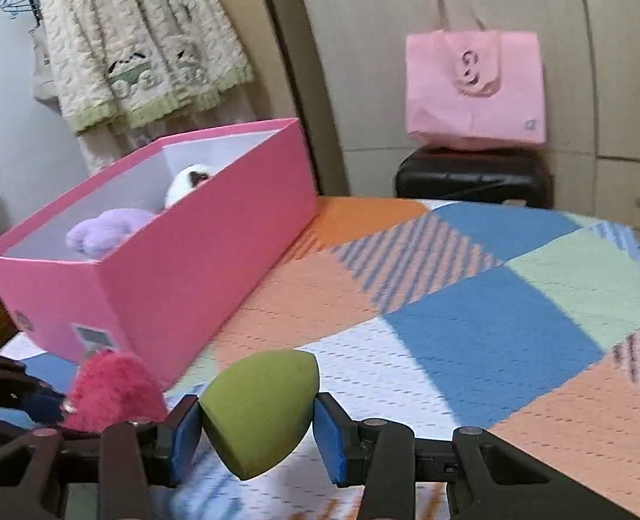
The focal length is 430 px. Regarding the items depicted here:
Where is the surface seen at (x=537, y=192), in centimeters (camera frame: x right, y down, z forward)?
(46.3, -15.0, 83.0)

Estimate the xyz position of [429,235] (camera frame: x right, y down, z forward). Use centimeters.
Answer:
(10.5, -2.4, 40.7)

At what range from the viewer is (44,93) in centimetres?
127.9

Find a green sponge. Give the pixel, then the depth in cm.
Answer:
(260, 410), 13.1 cm

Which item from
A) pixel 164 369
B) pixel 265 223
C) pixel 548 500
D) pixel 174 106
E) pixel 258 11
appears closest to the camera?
pixel 548 500

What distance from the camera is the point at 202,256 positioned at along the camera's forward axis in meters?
0.311

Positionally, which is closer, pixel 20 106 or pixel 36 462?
pixel 36 462

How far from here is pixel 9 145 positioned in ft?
4.072

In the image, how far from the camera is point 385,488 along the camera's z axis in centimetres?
6.8

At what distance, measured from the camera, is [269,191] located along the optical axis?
1.280 feet

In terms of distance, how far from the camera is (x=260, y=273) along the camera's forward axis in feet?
1.258

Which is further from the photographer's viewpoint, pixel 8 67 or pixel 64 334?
pixel 8 67

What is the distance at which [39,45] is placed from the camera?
1.189 meters

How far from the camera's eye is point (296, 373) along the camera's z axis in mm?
145

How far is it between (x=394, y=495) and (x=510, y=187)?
2.942 feet

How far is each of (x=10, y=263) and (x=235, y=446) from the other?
26.4cm

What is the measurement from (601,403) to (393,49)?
0.999 meters

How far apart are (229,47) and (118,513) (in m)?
1.286
